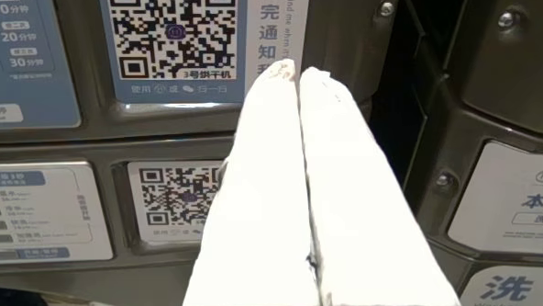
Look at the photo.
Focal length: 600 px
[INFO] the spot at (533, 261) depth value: 18.2 in
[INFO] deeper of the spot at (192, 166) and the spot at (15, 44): the spot at (192, 166)
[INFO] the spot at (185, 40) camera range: 11.7 in
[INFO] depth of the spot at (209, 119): 13.4 in
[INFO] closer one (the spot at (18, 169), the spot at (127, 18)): the spot at (127, 18)
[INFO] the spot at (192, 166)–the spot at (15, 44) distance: 5.1 in
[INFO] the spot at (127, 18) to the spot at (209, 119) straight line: 3.1 in
